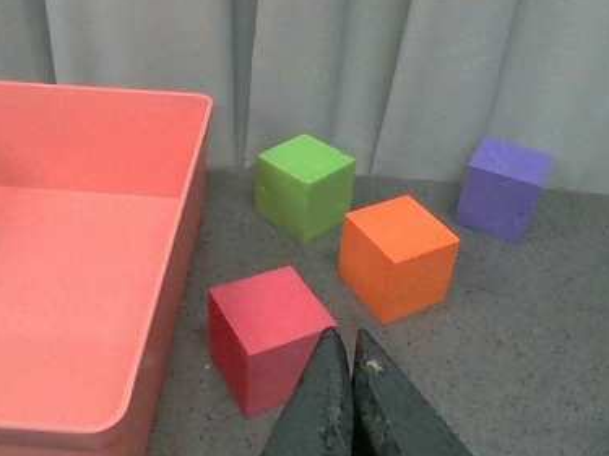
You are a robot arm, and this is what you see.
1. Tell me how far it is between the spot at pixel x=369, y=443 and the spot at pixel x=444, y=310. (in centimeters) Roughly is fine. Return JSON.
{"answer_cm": 43}
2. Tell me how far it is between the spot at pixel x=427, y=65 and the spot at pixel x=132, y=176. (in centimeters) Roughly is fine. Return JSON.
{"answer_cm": 28}
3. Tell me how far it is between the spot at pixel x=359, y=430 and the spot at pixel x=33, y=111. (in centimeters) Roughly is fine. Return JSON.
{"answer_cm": 52}
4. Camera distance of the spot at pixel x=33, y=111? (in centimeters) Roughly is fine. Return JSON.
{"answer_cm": 53}
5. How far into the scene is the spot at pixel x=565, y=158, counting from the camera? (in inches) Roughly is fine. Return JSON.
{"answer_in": 25}
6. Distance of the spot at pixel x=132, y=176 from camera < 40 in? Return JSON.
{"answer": true}
